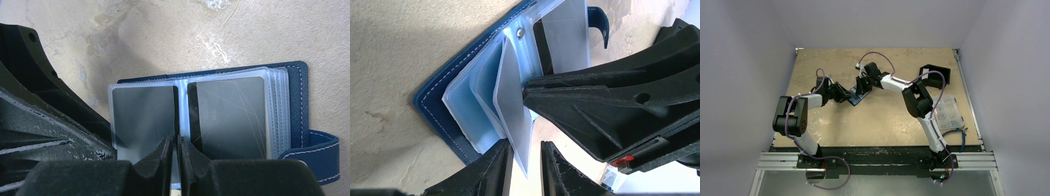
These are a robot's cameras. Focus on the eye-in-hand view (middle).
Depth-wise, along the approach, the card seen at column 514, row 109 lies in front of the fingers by 18 mm.
